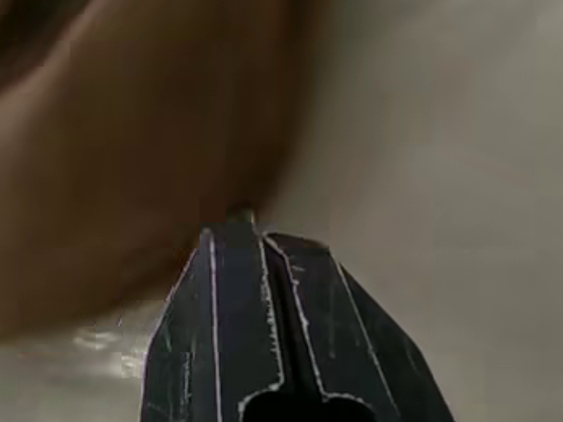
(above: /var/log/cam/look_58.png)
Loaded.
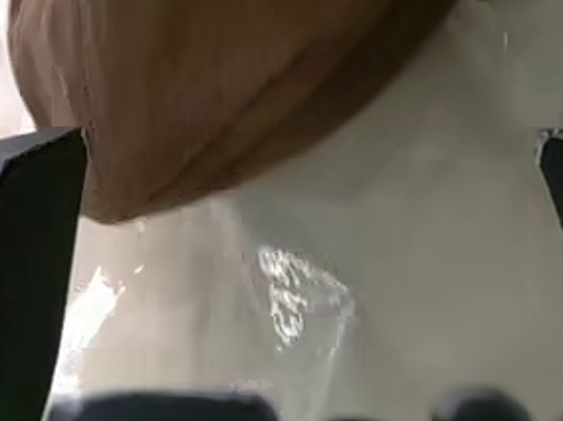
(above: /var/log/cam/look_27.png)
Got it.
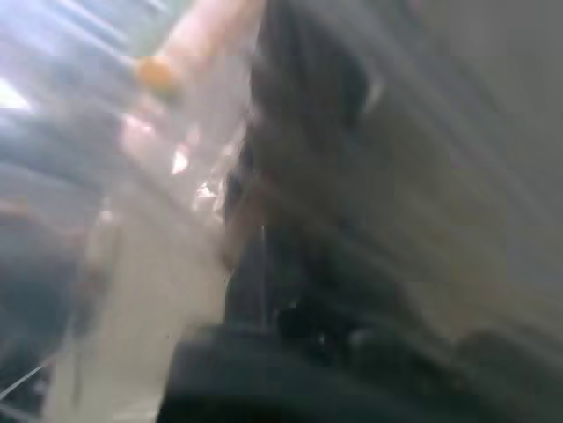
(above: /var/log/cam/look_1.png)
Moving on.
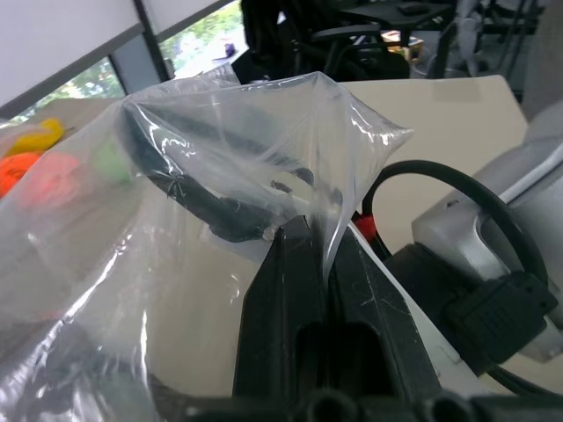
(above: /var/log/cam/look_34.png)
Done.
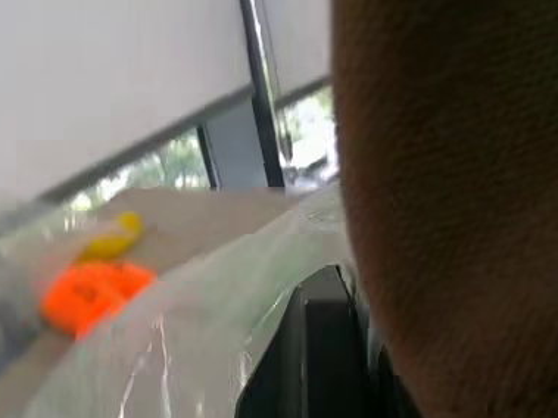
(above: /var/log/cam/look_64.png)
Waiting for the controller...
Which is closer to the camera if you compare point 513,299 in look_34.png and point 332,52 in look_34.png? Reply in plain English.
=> Point 513,299 in look_34.png, I think.
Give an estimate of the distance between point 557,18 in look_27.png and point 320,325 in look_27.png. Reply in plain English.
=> That's roughly 0.075 m.
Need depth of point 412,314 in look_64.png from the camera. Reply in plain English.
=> 0.060 m.
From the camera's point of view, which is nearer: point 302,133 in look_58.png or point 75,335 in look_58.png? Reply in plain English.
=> That would be point 302,133 in look_58.png.
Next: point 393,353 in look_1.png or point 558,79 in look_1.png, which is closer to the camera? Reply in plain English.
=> I'd say point 393,353 in look_1.png.
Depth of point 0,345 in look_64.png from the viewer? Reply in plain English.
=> The camera is 0.411 m from point 0,345 in look_64.png.
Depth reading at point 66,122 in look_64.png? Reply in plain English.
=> 0.764 m or so.
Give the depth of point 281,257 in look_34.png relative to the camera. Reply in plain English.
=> 0.067 m from the camera.
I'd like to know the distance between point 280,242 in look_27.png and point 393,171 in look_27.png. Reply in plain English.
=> About 0.037 m apart.
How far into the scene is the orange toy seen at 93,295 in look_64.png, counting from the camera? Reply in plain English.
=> Depth: 0.445 m.
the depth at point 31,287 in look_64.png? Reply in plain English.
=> Depth: 0.443 m.
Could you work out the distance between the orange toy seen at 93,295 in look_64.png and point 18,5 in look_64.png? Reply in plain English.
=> My estimate is 0.437 m.
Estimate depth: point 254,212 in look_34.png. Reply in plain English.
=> Estimated at 0.101 m.
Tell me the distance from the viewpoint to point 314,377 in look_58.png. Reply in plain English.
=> Estimated at 0.067 m.
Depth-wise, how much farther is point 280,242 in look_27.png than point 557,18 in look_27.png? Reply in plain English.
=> Roughly 0.057 m farther from the camera.
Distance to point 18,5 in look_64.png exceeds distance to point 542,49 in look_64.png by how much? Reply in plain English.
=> 0.653 m farther.
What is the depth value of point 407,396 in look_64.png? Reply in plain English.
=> The camera is 0.060 m from point 407,396 in look_64.png.
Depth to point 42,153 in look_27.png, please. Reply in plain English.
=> Roughly 0.087 m from the viewpoint.
